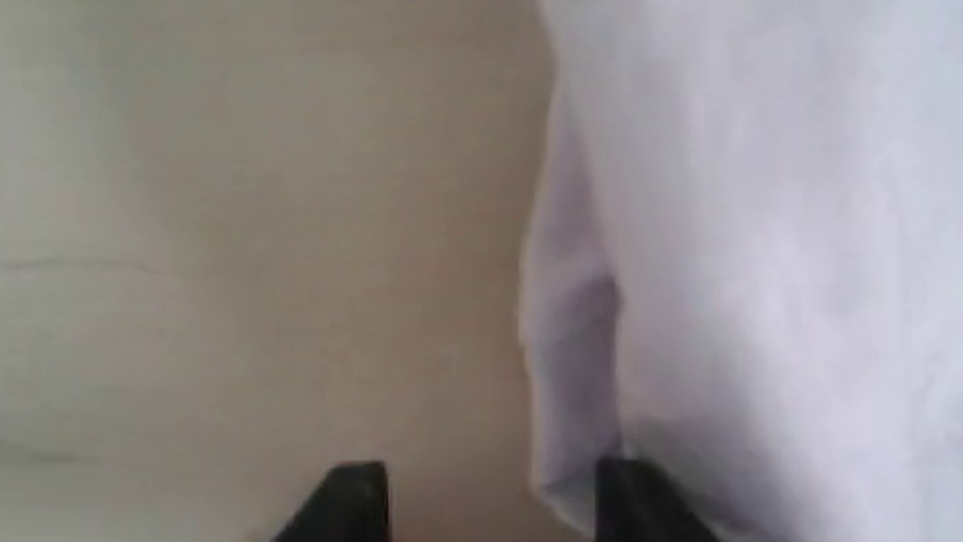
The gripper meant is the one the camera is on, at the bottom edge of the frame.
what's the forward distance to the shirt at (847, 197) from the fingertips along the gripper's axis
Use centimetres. To be level with the shirt at (847, 197), the gripper must still advance 2.9 centimetres.
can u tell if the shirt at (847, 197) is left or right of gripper Relative to the gripper, the shirt at (847, 197) is on the right.
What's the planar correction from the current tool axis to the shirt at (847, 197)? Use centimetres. The alignment correction needed for the shirt at (847, 197) in the tool frame is 4.8 centimetres to the right and 3.4 centimetres up.
